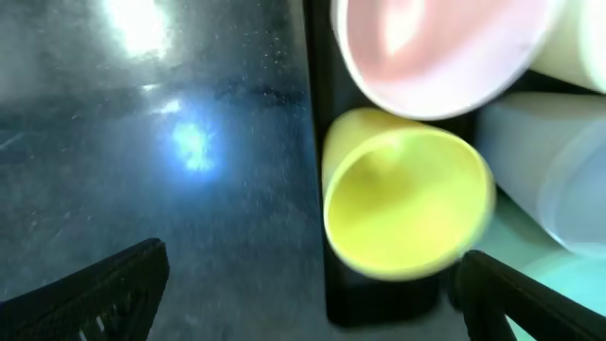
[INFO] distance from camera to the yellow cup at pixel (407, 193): 17.9 cm
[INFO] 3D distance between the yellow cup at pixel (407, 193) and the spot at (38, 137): 23.9 cm
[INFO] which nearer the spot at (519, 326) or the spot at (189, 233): the spot at (519, 326)
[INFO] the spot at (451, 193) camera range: 15.8 cm
